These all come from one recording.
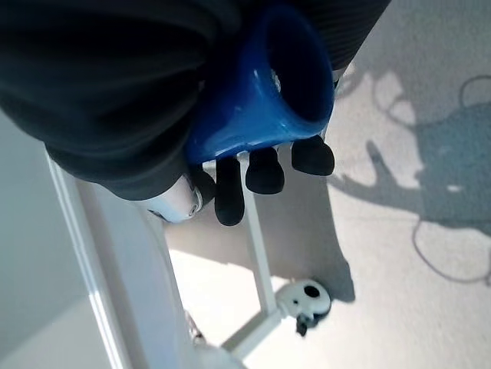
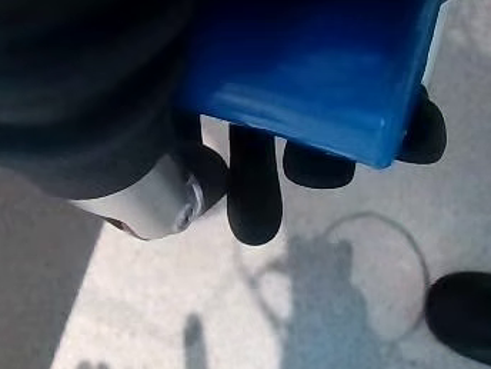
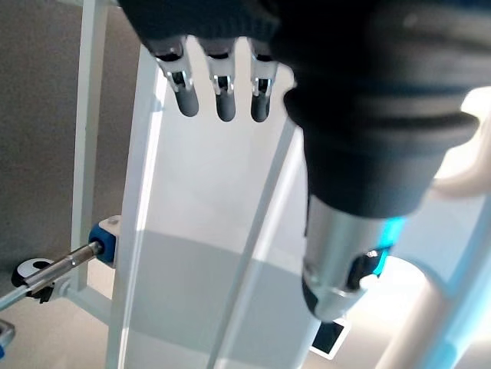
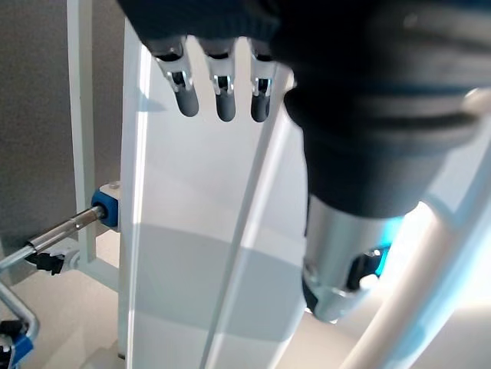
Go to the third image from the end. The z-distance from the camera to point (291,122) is 84 mm.
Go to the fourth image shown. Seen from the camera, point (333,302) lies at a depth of 85 mm.
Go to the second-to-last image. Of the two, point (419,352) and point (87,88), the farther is point (87,88).
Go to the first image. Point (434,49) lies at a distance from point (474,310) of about 472 mm.
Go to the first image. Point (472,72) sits 383 mm from the camera.
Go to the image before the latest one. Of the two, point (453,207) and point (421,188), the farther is point (453,207).
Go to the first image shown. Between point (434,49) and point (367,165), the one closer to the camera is point (434,49).
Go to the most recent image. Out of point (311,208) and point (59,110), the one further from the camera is point (59,110).
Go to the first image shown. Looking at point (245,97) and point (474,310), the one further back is point (474,310).
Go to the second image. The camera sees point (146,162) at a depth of 86 mm.
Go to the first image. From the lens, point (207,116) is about 80 mm away.
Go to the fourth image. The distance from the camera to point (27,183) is 539 mm.
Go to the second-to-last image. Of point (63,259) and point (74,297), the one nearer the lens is point (63,259).
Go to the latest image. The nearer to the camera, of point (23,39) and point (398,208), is point (398,208).
